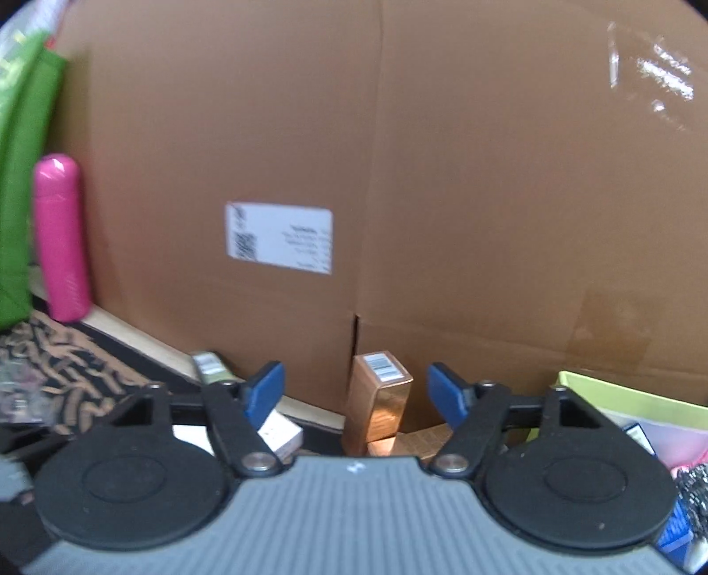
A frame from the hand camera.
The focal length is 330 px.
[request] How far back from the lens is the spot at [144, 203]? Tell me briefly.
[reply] The spot at [144, 203] has a depth from the camera of 23.3 centimetres.
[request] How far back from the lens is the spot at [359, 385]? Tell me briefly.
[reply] The spot at [359, 385] has a depth from the camera of 19.8 centimetres.
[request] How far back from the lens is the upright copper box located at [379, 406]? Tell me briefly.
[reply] The upright copper box located at [379, 406] has a depth from the camera of 18.9 centimetres.
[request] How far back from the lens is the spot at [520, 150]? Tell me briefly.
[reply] The spot at [520, 150] has a depth from the camera of 14.5 centimetres.
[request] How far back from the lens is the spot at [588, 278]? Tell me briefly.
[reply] The spot at [588, 278] has a depth from the camera of 15.9 centimetres.
